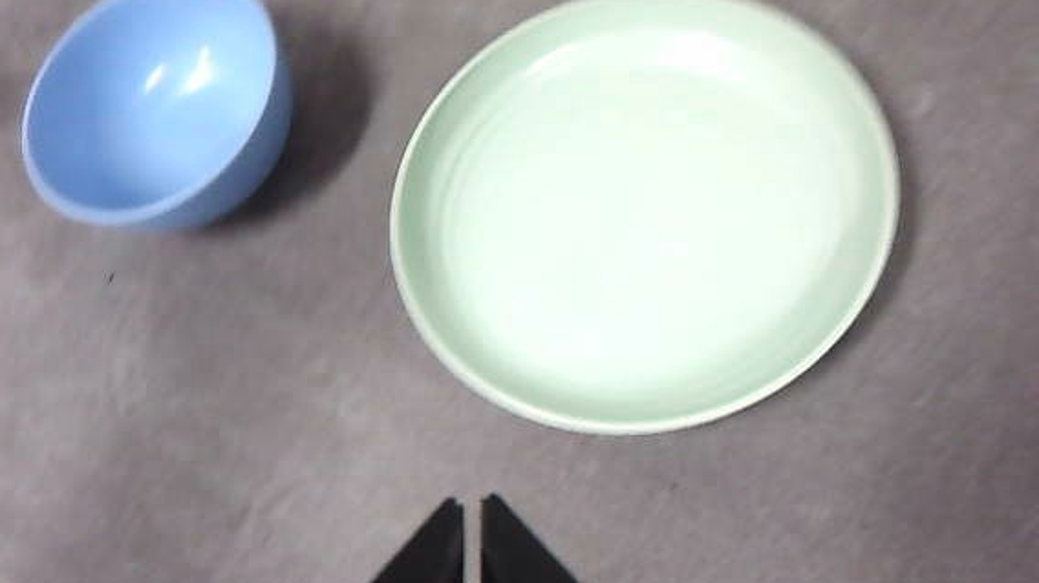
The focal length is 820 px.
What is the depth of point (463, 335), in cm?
35.0
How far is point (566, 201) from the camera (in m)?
0.365
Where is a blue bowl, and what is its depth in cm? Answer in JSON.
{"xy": [156, 99], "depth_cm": 43.3}
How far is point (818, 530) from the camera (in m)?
0.299
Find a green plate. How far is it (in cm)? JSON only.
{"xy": [644, 207], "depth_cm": 35.4}
